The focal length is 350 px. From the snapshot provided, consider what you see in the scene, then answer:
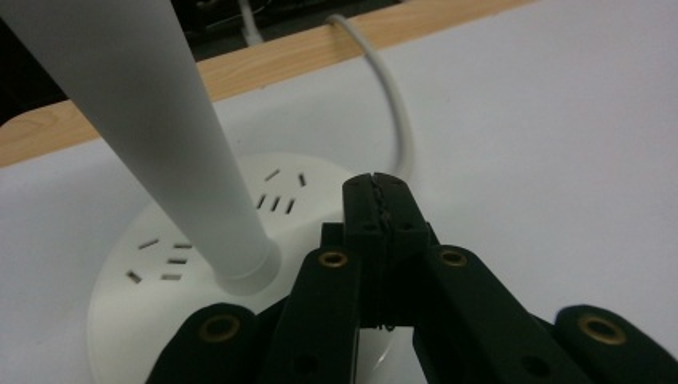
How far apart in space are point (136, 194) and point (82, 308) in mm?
64

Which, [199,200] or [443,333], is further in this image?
[199,200]

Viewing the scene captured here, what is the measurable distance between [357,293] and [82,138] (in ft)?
0.90

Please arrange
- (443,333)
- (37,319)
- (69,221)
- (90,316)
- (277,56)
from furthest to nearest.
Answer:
1. (277,56)
2. (69,221)
3. (37,319)
4. (90,316)
5. (443,333)

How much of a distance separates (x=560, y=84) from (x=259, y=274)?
0.731 ft

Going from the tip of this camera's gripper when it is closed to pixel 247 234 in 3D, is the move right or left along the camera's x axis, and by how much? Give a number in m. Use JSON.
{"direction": "left", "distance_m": 0.037}

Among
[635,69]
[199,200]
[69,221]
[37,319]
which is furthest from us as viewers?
[635,69]

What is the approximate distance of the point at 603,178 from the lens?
0.17 meters

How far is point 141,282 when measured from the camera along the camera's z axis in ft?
0.41

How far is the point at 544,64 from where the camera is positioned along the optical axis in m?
0.24

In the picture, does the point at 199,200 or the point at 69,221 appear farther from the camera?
the point at 69,221

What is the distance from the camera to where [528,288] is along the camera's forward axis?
144mm

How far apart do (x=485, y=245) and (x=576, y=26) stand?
0.711ft

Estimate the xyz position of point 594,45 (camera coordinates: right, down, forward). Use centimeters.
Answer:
(18.2, -10.5, 24.6)

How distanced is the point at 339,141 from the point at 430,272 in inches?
5.67

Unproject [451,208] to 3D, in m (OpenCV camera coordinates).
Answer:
(0.055, 0.008, 0.171)

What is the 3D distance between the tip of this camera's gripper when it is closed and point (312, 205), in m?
0.04

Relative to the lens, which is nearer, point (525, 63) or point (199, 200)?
point (199, 200)

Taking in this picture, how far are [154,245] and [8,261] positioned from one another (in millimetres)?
102

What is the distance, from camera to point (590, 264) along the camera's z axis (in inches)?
5.82

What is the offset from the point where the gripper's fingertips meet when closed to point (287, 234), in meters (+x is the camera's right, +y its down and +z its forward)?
(-0.030, 0.009, 0.021)

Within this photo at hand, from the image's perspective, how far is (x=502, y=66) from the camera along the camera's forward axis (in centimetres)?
24.0

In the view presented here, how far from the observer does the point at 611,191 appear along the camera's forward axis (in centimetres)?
17.0

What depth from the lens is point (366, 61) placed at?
9.95 inches

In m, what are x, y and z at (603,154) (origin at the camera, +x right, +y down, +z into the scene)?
(0.142, -0.020, 0.185)

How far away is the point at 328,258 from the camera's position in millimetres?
74

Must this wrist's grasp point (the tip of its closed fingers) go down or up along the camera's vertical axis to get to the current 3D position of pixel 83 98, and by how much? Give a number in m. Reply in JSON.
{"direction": "up", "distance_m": 0.024}
